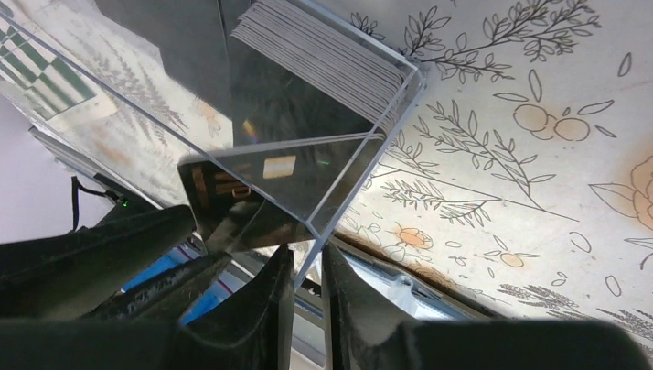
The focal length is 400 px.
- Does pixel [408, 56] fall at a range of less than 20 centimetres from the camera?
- yep
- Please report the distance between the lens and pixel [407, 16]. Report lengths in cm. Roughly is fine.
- About 11 centimetres.
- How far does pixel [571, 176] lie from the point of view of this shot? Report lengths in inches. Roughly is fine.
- It's about 5 inches away.
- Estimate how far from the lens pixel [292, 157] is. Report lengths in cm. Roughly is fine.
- Its depth is about 14 centimetres.
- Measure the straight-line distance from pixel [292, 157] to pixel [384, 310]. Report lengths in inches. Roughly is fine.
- About 3 inches apart.
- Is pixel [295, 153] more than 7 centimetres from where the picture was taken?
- yep
